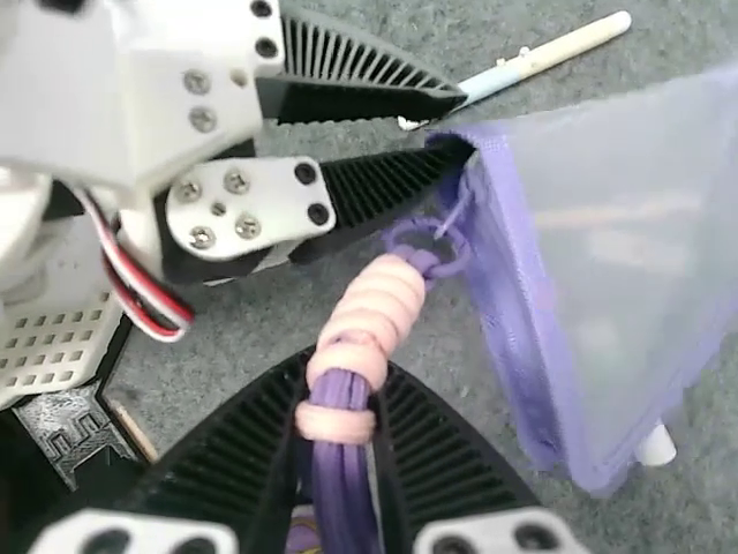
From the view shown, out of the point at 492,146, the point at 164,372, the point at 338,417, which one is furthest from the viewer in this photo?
the point at 164,372

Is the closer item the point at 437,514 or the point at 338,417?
the point at 437,514

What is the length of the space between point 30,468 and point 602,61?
369 millimetres

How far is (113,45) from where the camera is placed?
3.91 inches

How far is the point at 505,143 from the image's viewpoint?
0.152 metres

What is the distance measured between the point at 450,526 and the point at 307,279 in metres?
0.214

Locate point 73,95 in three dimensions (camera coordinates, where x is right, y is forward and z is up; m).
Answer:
(-0.055, 0.093, 0.033)

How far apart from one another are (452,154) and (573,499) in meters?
0.214

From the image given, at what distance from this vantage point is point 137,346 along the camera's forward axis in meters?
0.273

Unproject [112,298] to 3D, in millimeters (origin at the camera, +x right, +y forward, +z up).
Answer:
(-131, 256, -10)

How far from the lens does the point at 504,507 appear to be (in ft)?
0.268

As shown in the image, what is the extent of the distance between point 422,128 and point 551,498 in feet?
0.699

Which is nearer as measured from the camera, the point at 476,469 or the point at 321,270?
the point at 476,469

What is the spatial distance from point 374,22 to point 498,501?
271mm

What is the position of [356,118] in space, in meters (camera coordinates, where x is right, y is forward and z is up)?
(-0.008, 0.165, 0.051)

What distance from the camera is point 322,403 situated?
0.346 feet

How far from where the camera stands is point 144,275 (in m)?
0.118

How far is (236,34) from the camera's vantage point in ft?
0.406

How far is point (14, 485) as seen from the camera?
0.252 metres

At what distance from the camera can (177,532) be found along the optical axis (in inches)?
2.74

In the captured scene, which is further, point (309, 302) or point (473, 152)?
point (309, 302)

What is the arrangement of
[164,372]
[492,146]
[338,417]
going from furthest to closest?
[164,372] → [492,146] → [338,417]

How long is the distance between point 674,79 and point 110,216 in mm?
308
